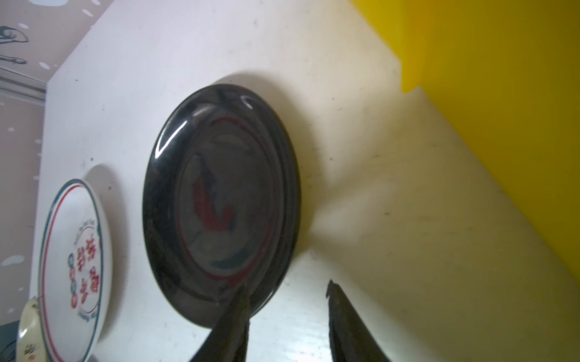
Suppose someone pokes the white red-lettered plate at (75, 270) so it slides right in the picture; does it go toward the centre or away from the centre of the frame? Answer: Toward the centre.
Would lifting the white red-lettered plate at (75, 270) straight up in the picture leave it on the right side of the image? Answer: No.
